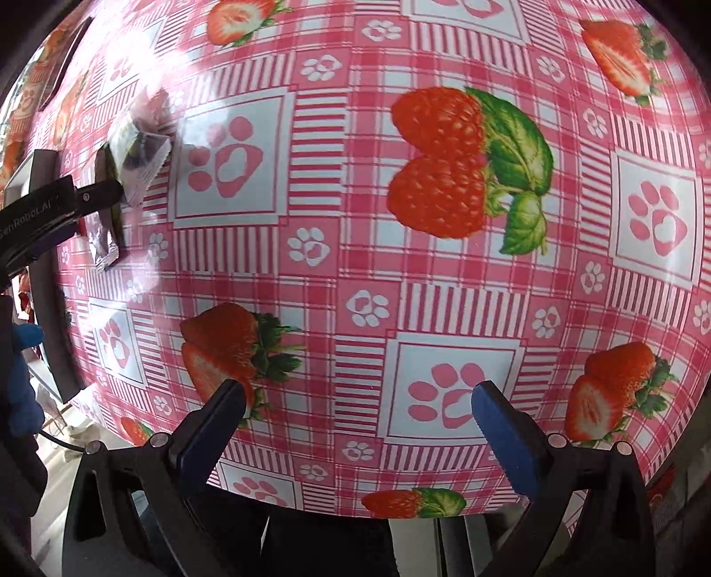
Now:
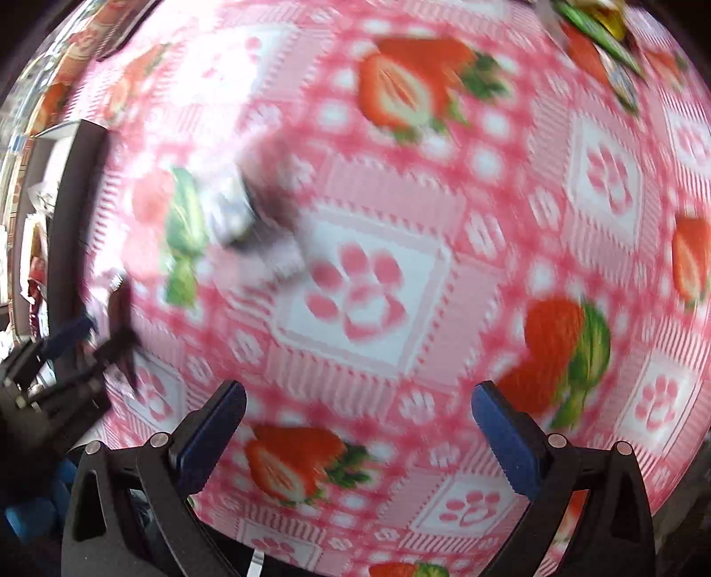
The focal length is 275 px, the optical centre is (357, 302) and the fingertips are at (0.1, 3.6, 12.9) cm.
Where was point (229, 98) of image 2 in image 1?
[129, 81]
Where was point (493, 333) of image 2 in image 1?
[353, 135]
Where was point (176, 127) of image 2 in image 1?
[100, 119]
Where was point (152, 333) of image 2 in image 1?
[103, 281]
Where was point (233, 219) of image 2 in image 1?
[129, 145]
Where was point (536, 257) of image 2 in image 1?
[385, 68]
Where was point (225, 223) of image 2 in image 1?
[125, 152]
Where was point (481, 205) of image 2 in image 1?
[313, 50]
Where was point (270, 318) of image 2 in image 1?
[167, 210]
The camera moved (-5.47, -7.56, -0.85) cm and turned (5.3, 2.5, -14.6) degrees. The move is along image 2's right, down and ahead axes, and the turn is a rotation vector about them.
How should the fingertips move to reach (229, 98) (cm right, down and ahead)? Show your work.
Match in image 1: (129, 81)
Lens distortion: too large to triangulate
Depth by eye ≈ 11.5 cm
Right of the camera ≈ -7.5 cm
Down from the camera ≈ -12.0 cm
From the fingertips = (right, down, depth) − fingertips = (-7.5, -12.0, 11.5) − (0.1, 3.6, 12.9) = (-7.6, -15.6, -1.4) cm
Is that point where the fingertips would close? no
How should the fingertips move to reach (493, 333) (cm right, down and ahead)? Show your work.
Match in image 1: (353, 135)
Lens distortion: too large to triangulate
Depth by eye ≈ 12.5 cm
Right of the camera ≈ 6.8 cm
Down from the camera ≈ 1.5 cm
From the fingertips = (right, down, depth) − fingertips = (6.8, 1.5, 12.5) − (0.1, 3.6, 12.9) = (6.7, -2.1, -0.4) cm
Is that point where the fingertips would close? no
